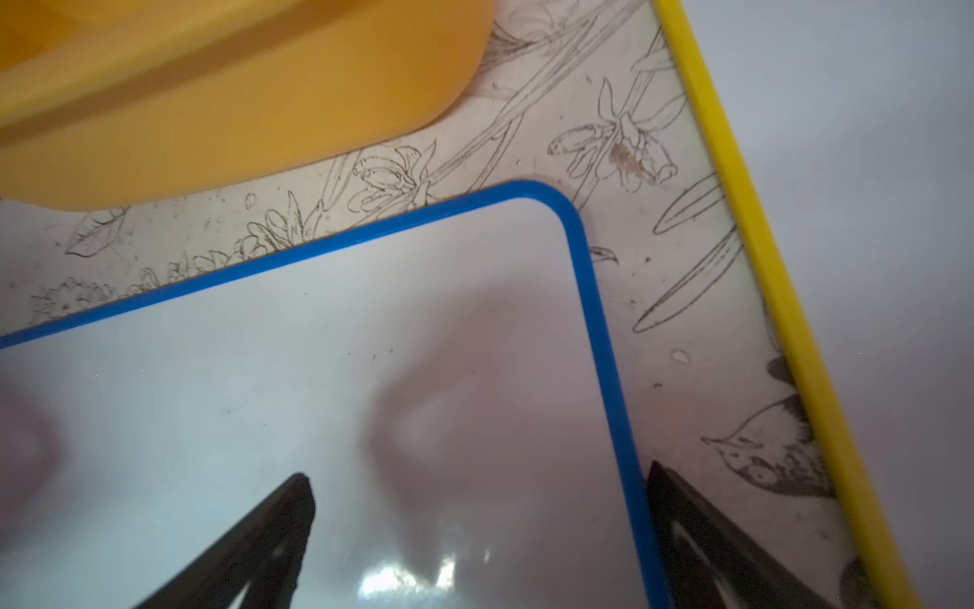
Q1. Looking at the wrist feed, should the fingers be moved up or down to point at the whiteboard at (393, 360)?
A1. Up.

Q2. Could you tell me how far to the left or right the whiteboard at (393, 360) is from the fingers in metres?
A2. Left: 0.031 m.

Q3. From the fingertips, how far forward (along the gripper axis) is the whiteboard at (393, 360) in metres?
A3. 0.038 m.

